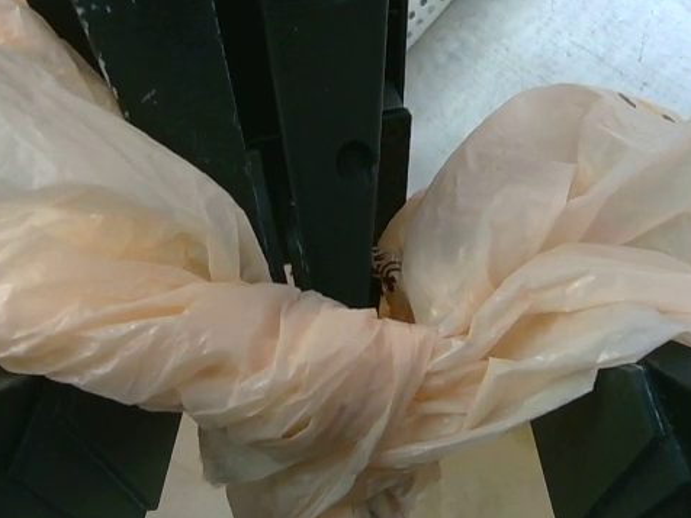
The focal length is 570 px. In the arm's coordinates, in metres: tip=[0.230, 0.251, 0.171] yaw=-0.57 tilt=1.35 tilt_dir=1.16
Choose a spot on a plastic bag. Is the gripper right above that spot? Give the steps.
Plastic bag: at (578, 293)
Going straight down, the gripper lands at: (342, 277)
Error right in the image ≈ 0.063 m
Error up in the image ≈ -0.018 m
Image right, in the arm's axes = (cos(yaw), sin(yaw)) = (cos(-0.57), sin(-0.57)) = (0.842, -0.540)
Image up, in the arm's axes = (-sin(yaw), cos(yaw)) = (0.540, 0.842)
Move = error right · image right + error up · image up = 0.063 · (0.842, -0.540) + (-0.018) · (0.540, 0.842) = (0.043, -0.049) m
New position = tip + move = (0.230, 0.251) + (0.043, -0.049) = (0.273, 0.202) m
Distance to move = √(0.043² + (-0.049)²) = 0.065 m
Lined up (within 0.02 m)? 0.065 ≥ 0.02, so no
